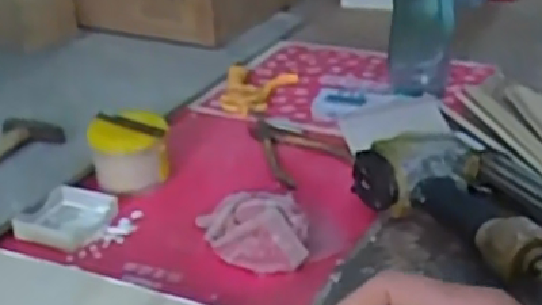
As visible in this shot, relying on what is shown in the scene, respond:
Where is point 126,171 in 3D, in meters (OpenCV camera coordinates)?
(-0.145, 0.019, 0.800)

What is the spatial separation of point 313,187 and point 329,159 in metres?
0.044

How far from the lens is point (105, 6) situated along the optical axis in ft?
4.032

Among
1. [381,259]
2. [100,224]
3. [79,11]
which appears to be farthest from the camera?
[79,11]

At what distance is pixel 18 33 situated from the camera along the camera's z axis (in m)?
1.168

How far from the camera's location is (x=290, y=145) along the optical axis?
0.894m

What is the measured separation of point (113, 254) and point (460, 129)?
1.284 feet

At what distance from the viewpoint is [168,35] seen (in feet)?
4.061

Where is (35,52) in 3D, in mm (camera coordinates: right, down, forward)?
(-344, -147, 1169)

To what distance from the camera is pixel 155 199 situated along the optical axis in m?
0.814

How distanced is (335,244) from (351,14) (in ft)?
2.598

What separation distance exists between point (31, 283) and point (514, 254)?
1.231ft

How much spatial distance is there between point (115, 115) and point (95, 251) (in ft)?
0.553

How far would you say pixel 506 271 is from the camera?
2.006ft

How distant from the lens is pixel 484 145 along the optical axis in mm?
805

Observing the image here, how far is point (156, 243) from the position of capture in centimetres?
74.5

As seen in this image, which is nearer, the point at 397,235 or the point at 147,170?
the point at 397,235

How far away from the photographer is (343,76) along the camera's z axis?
1072 millimetres

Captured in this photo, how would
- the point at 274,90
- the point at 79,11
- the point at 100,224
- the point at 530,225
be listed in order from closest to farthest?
the point at 530,225 → the point at 100,224 → the point at 274,90 → the point at 79,11

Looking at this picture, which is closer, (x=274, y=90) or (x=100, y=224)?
(x=100, y=224)

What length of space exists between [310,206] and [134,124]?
7.98 inches

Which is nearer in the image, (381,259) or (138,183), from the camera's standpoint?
(381,259)

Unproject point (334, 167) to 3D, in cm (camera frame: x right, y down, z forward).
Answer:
(6.8, 1.6, 85.7)
